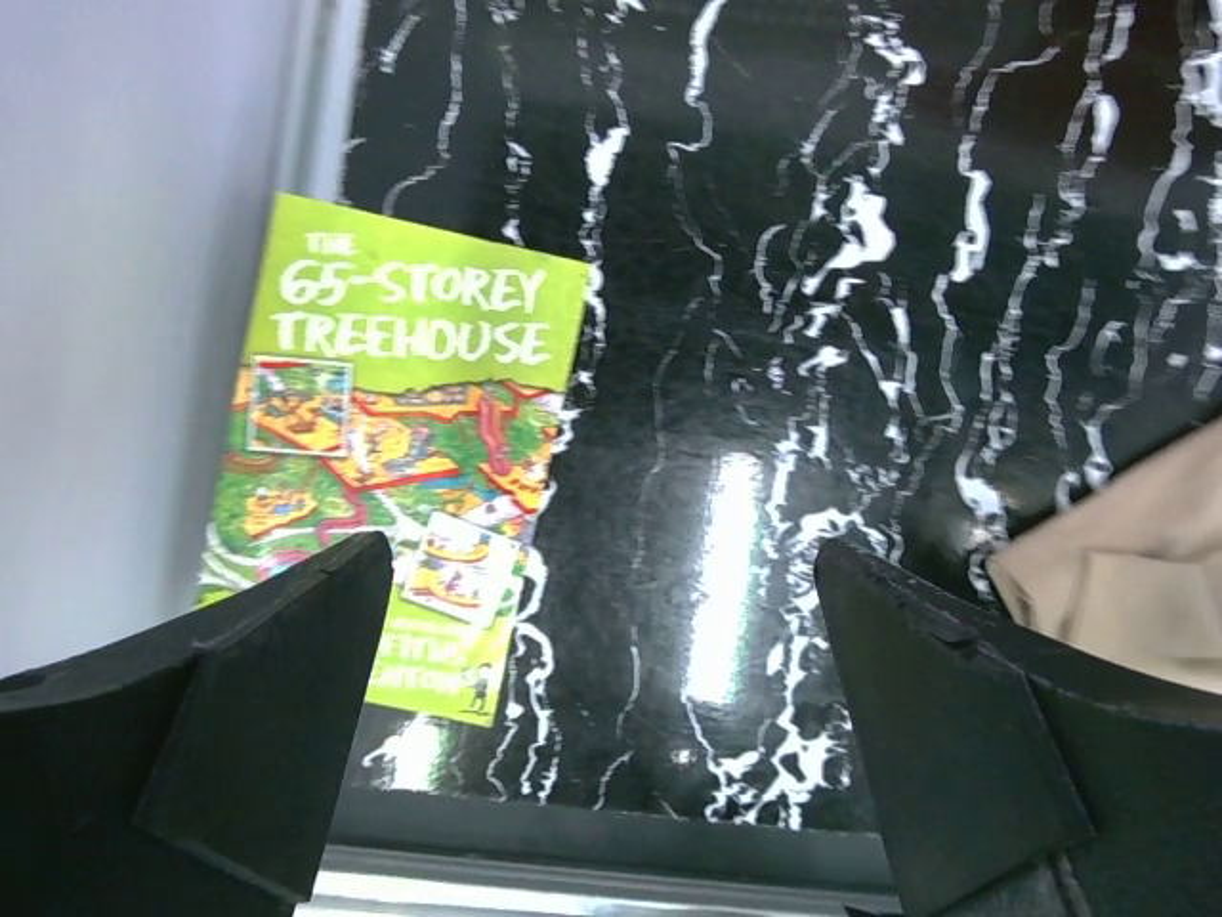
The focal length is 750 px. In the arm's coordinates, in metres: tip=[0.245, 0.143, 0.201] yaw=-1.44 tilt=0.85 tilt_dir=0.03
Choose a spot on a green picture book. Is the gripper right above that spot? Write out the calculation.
Green picture book: pixel (392, 478)
Where the gripper would land: (563, 497)
Gap right in the image ≈ -0.070 m
Gap up in the image ≈ 0.009 m
Image right, in the arm's axes = (cos(yaw), sin(yaw)) = (cos(-1.44), sin(-1.44)) = (0.130, -0.991)
Image up, in the arm's axes = (-sin(yaw), cos(yaw)) = (0.991, 0.130)
Move = gap right × image right + gap up × image up = -0.070 × (0.130, -0.991) + 0.009 × (0.991, 0.130) = (0.000, 0.071) m
New position = tip + move = (0.245, 0.143) + (0.000, 0.071) = (0.245, 0.214) m
Distance to move = √(0.000² + 0.071²) = 0.071 m
Lined up (within 0.02 m)? 0.071 ≥ 0.02, so no
